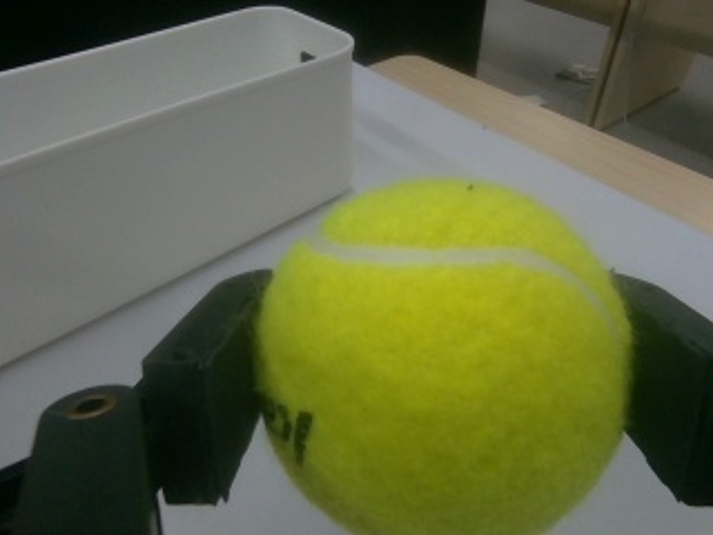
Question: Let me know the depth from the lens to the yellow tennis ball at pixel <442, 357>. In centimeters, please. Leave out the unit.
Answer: 5.5

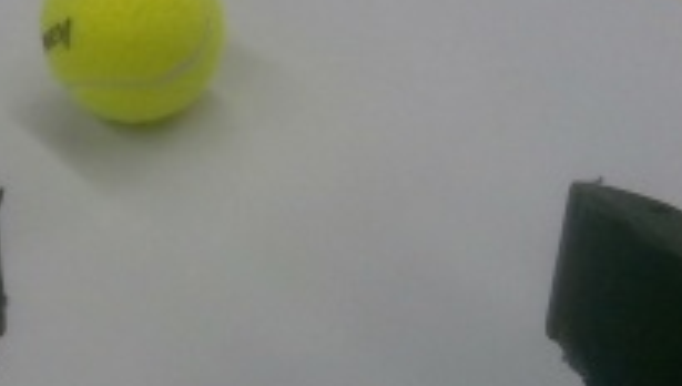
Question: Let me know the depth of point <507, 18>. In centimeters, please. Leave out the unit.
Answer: 35.8

